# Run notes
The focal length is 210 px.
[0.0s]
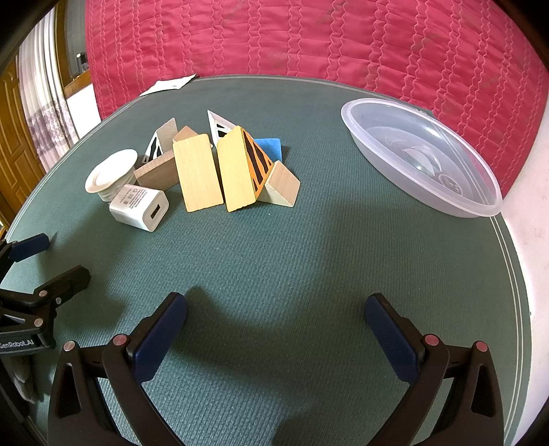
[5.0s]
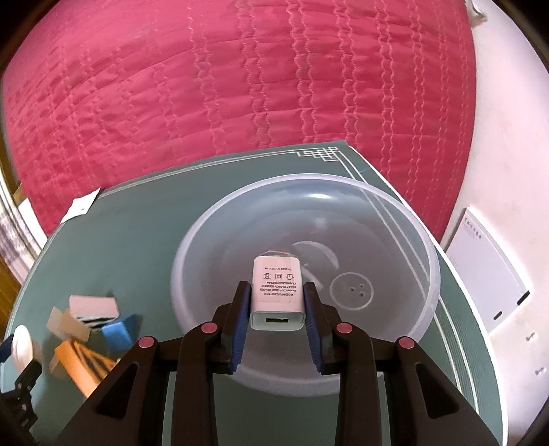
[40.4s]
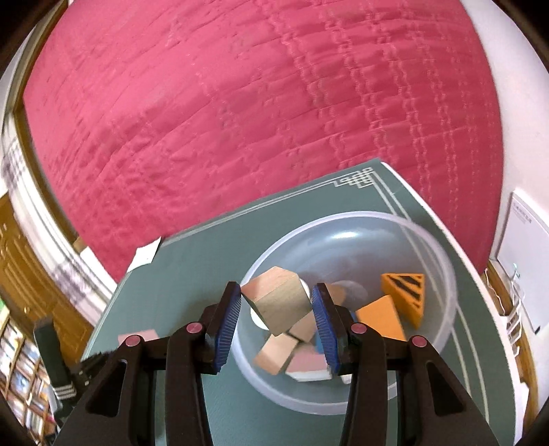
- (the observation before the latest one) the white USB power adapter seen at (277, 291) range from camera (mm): 109
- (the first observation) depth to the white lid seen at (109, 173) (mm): 154
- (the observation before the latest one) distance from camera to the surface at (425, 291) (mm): 121
